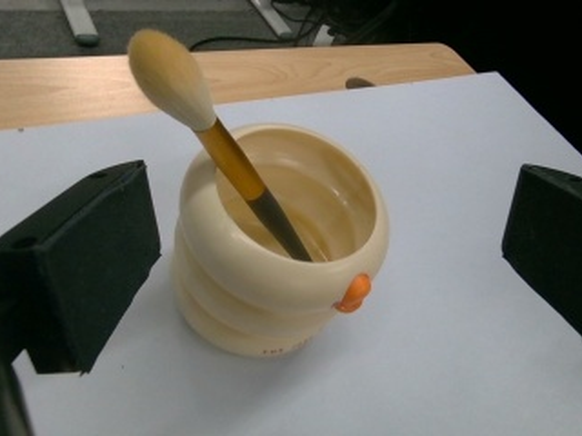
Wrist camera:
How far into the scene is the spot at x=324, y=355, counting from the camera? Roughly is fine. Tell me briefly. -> Somewhere near 25 cm.
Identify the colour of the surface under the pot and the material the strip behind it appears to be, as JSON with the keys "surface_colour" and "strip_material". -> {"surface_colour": "white", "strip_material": "light wood"}
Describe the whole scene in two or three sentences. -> A cream, ribbed pot with a small orange detail on its side stands on a white surface, with a soft-bristled brush leaning inside it, bristles up. Two black gripper fingers are visible at the left and right edges. Behind the white surface there is a strip of light wood, with a grey floor and some dark cables beyond.
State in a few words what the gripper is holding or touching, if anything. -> Nothing; the gripper is open.
